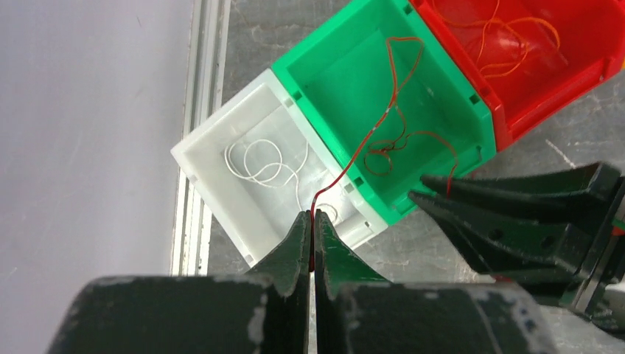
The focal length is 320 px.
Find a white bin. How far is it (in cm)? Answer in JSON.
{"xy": [254, 209], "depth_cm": 35.4}
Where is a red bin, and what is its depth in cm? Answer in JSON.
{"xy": [561, 70], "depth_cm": 30.3}
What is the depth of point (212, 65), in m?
0.375
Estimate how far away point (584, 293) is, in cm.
14.9
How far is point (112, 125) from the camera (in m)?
0.309
